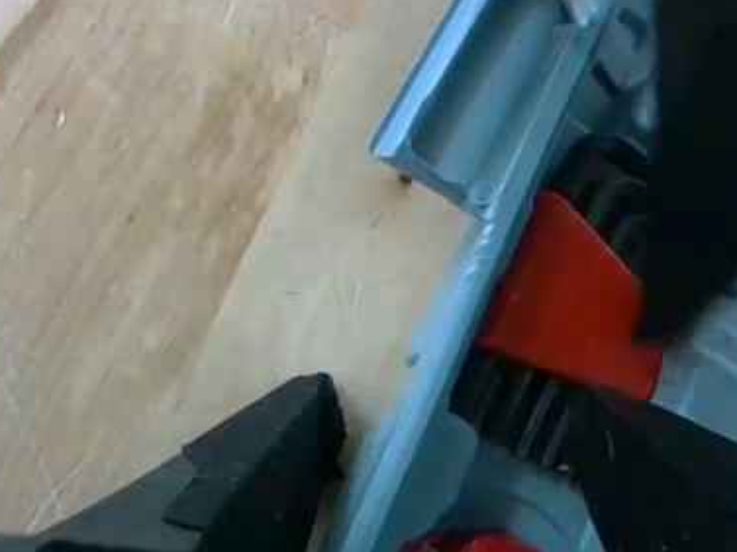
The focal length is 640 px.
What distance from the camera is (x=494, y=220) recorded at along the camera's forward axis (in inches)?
3.64

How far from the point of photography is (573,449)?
0.333ft

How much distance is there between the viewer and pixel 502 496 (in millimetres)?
103

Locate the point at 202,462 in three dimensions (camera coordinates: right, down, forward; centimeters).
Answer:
(-1.9, 2.1, 7.2)

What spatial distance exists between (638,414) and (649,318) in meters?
0.032

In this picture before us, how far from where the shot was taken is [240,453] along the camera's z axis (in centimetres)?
7.4

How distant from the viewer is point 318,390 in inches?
3.85

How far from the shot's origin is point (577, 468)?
0.099 metres

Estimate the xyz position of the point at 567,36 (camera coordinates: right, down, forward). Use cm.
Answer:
(3.0, -3.7, 9.6)

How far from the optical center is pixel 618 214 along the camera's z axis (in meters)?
0.113

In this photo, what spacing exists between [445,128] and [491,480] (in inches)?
2.22

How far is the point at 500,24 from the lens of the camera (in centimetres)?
9.3

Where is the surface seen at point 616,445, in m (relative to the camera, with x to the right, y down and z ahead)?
(0.034, 0.023, 0.085)

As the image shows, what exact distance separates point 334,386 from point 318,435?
0.013 m

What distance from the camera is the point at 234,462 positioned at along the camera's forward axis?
0.237 feet

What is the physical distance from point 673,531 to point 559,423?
0.035m
